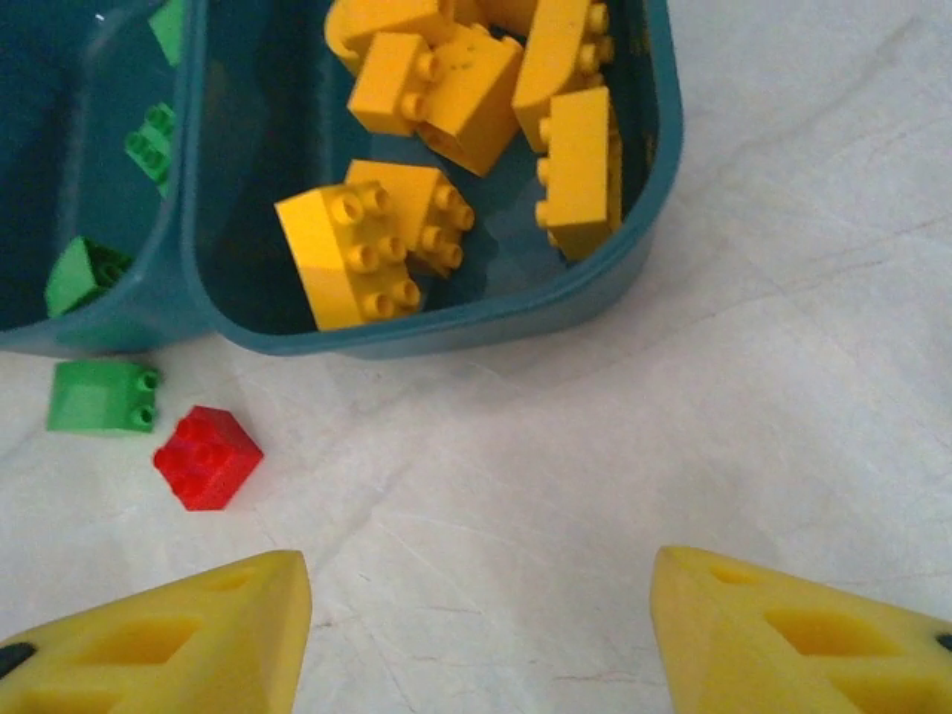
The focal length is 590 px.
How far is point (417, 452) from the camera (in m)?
0.23
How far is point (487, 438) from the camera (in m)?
0.22
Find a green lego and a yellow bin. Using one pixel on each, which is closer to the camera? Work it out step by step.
Green lego: at (103, 396), depth ≈ 26.0 cm
Yellow bin: at (448, 332), depth ≈ 17.0 cm
Comparison: 17.0 < 26.0
Closer to the camera: yellow bin
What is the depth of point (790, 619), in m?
0.07
